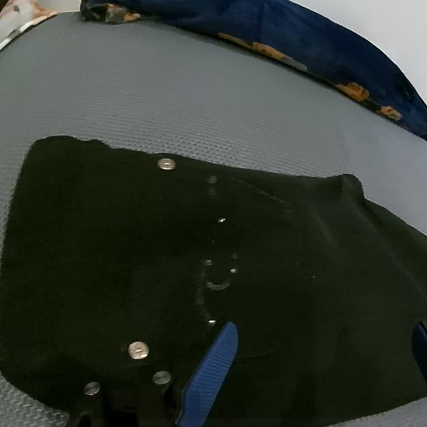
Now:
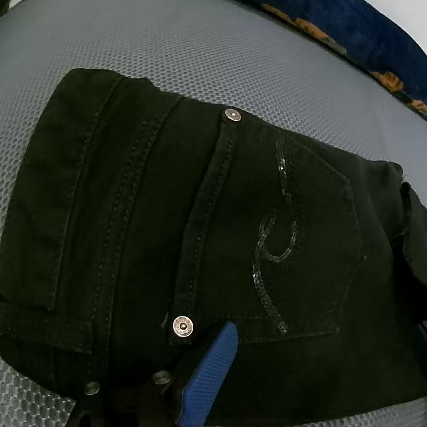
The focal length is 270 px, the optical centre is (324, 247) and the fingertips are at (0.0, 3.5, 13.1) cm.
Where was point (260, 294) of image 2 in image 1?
[206, 320]
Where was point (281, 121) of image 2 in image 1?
[233, 151]
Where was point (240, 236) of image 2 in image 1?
[182, 270]
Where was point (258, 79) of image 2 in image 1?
[213, 111]
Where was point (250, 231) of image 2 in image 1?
[192, 265]
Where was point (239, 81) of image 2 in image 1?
[194, 117]
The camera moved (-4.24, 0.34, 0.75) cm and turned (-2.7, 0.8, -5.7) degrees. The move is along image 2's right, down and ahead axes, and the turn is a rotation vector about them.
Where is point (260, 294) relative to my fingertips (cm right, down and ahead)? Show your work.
Same point in image 1: (206, 320)
Lens distortion: too large to triangulate
Depth by eye ≈ 14.6 cm
Right of the camera ≈ -3.6 cm
Down from the camera ≈ 2.6 cm
From the fingertips = (right, down, depth) − fingertips = (-3.6, 2.6, 14.6) − (0.0, 3.5, 13.1) = (-3.6, -0.9, 1.5) cm
Would closing now pinch that exact spot? no
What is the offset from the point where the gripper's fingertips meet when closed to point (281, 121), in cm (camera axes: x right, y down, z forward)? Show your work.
Same point in image 1: (233, 151)
Lens distortion: too large to triangulate
Depth by eye ≈ 23.6 cm
Right of the camera ≈ -4.1 cm
Down from the camera ≈ -12.0 cm
From the fingertips = (right, down, depth) − fingertips = (-4.1, -12.0, 23.6) − (0.0, 3.5, 13.1) = (-4.1, -15.5, 10.5) cm
Would closing now pinch that exact spot? no
